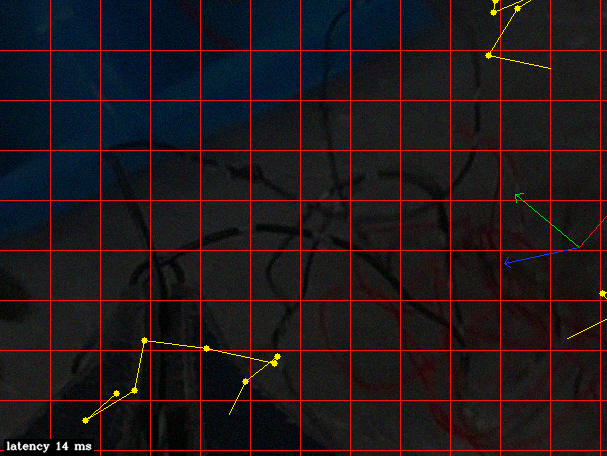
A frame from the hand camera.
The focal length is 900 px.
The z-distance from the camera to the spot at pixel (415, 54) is 0.45 m.
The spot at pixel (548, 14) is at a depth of 0.43 m.
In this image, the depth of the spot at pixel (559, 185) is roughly 0.40 m.
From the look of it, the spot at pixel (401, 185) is 0.43 m from the camera.
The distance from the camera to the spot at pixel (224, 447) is 0.08 m.
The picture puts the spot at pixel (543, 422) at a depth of 0.37 m.
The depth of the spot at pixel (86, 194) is 0.49 m.
